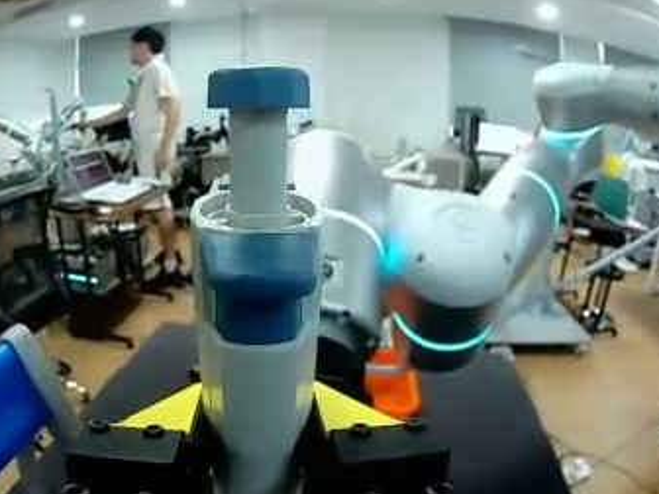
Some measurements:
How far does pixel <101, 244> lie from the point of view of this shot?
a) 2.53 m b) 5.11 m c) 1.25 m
a)
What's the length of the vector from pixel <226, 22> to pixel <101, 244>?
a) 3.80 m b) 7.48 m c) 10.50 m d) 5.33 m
a)
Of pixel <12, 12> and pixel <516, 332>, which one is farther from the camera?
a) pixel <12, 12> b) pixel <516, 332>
a)
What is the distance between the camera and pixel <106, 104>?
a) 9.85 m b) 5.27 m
b)
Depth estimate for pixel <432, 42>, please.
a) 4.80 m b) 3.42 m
a)
